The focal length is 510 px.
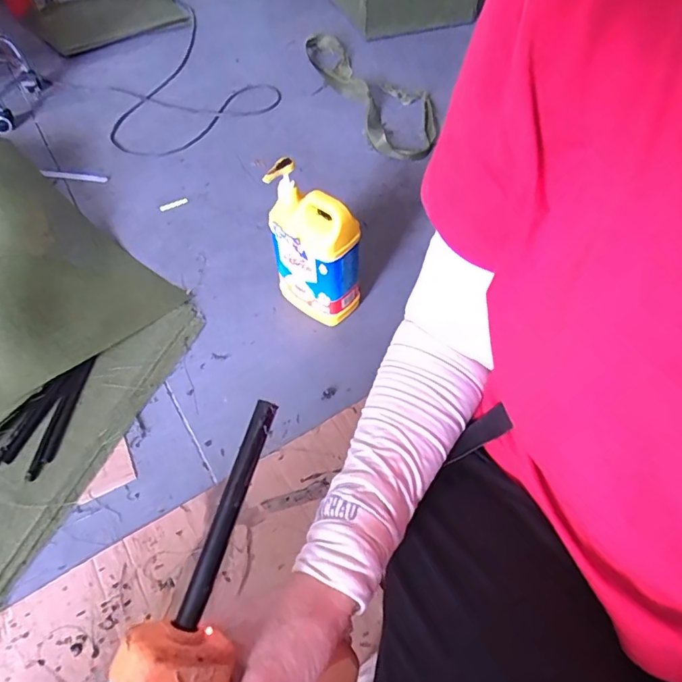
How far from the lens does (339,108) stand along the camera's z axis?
53.54 inches

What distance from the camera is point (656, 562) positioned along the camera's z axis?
0.261m

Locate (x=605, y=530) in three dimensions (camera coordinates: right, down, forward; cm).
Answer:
(14.8, 10.6, 28.4)

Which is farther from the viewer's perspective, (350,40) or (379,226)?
(350,40)

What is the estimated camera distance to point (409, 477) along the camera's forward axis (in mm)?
340

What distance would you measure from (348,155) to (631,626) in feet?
3.771

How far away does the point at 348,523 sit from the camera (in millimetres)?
301

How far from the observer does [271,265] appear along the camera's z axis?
103.4 centimetres

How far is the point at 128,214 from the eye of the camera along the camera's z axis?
3.791 feet

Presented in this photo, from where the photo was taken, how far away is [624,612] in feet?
0.942

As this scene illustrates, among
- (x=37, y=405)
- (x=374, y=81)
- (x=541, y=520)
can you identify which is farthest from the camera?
(x=374, y=81)

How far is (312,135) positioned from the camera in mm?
1290

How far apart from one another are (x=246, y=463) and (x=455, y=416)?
0.179 metres

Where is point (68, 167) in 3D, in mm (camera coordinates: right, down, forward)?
(-674, -430, 1252)

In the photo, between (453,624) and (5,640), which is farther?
(5,640)

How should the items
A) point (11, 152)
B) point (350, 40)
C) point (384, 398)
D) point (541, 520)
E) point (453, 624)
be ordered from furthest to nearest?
point (350, 40) → point (11, 152) → point (384, 398) → point (541, 520) → point (453, 624)

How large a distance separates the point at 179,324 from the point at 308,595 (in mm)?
739

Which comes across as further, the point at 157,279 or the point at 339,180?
the point at 339,180

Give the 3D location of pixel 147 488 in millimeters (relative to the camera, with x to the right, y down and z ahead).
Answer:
(-289, 220, 757)

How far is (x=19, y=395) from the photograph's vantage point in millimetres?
806

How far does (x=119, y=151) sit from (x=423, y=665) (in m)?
1.358

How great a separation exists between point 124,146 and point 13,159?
10.32 inches

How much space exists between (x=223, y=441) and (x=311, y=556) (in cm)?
53.5
